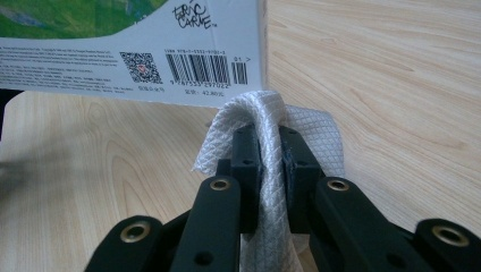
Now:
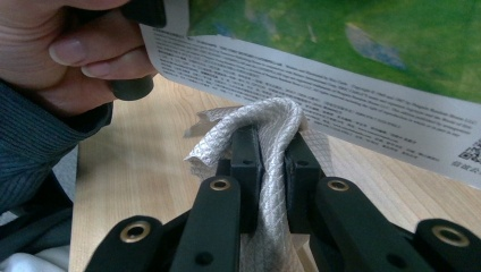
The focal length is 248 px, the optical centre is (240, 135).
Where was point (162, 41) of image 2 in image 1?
out of view
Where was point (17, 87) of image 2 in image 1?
out of view
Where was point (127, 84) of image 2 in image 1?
out of view
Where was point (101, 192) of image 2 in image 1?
[14, 215]
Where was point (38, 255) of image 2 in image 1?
out of view
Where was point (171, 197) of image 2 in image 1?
[76, 202]
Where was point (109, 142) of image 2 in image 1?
[24, 173]
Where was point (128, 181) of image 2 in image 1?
[39, 200]
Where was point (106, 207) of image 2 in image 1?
[17, 227]
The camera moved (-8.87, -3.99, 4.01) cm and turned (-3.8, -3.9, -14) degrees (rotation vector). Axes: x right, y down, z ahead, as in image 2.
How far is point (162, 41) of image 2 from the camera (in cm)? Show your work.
In image 1: out of view, so can't triangulate
Depth ~ 9.9 cm
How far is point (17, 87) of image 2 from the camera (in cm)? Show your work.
In image 1: out of view, so can't triangulate
Depth ~ 11.8 cm
